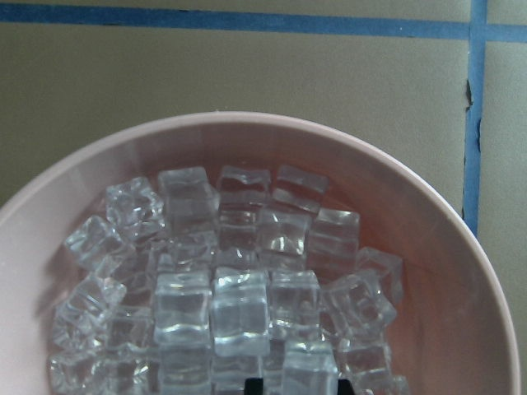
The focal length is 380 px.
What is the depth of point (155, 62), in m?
0.214
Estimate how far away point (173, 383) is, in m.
0.170
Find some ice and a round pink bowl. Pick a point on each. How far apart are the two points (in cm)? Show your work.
Ice: pixel (239, 313), depth ≈ 16.1 cm
Round pink bowl: pixel (453, 341), depth ≈ 16.0 cm
Gap in the image plane ≈ 9.1 cm
Depth gap = 16.1 - 16.0 = 0.1 cm
Straight-line distance = √(gap in the image plane² + depth gap²) = √(9.1² + 0.1²) = 9.1 cm
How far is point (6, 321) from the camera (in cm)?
14.8
